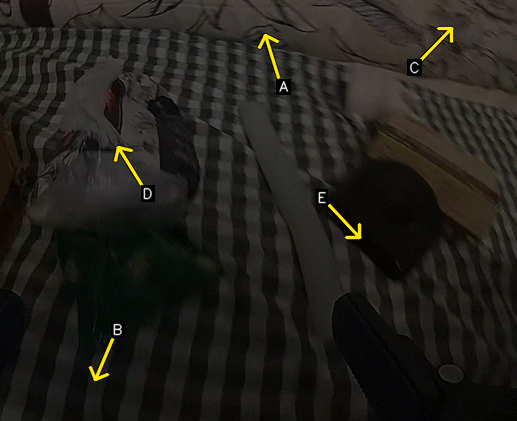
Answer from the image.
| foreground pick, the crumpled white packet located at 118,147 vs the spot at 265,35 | crumpled white packet located at 118,147 |
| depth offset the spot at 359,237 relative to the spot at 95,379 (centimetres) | 8 |
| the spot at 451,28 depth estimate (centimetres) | 37 |
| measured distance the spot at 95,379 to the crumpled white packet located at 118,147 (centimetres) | 11 |
